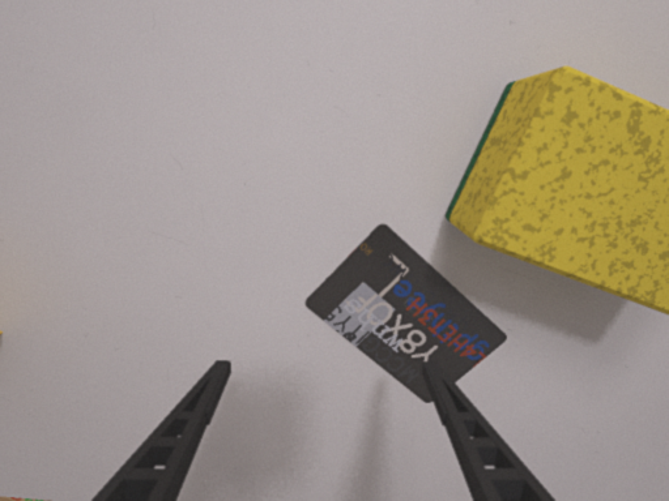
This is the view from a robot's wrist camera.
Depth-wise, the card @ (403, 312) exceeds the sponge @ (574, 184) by 2.2 inches.
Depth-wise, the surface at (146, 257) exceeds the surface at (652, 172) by 2.0 inches.
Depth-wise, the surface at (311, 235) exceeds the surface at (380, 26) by 1.0 inches.
